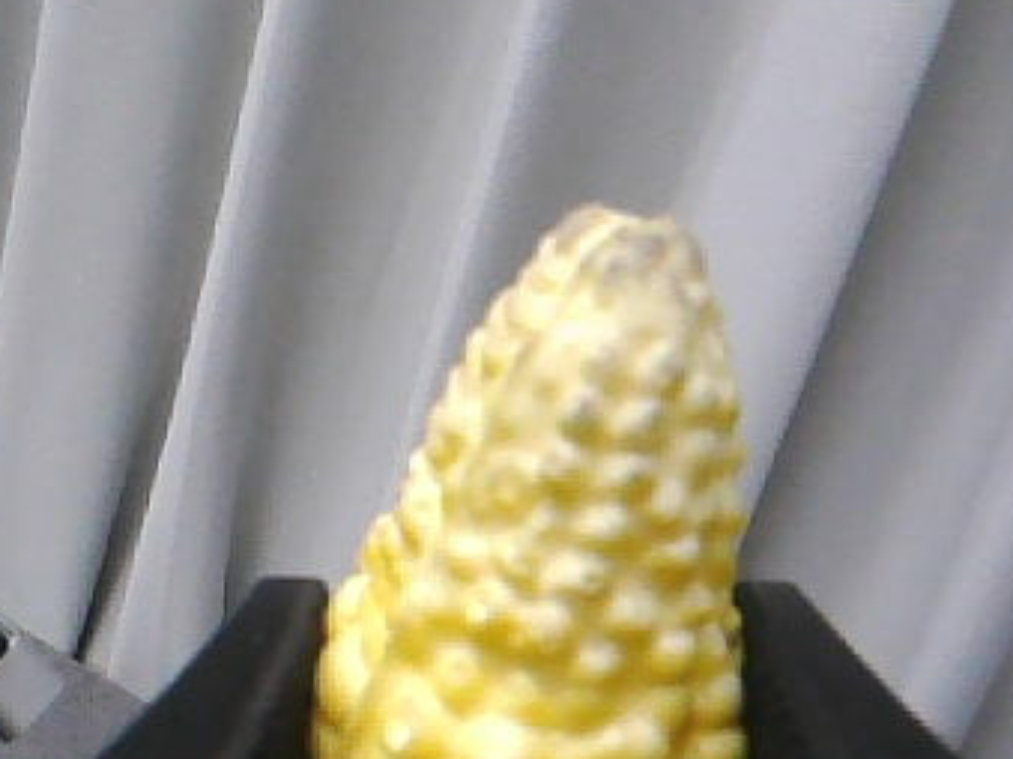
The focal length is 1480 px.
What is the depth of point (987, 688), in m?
0.64
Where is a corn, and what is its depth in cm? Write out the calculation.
Position in the image: (527, 742)
Opposite edges: (327, 643), (737, 652)
Size in pixels = sqrt((737 - 327)^2 + (652 - 643)^2) = 410 px
True size: about 2.9 cm
Depth = focal length * true size / size in pixels = 1480 * 2.9 / 410 = 10.5 cm
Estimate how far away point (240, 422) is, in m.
0.76
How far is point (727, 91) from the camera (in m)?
0.61
